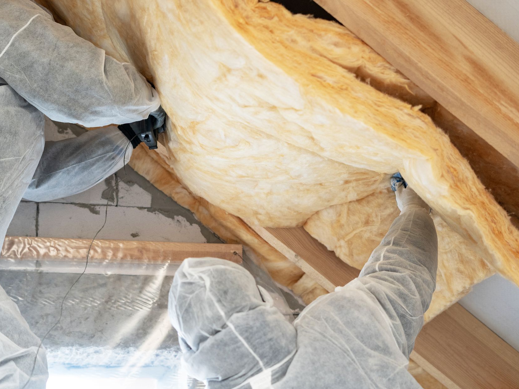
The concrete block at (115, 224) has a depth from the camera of 2.23 m.
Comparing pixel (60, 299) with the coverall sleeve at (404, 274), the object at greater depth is pixel (60, 299).
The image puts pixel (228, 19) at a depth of 1.30 m.
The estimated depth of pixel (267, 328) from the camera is 1.26 m.
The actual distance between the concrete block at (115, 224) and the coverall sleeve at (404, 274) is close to 1.16 m.
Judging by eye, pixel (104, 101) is 1.53 m from the camera.
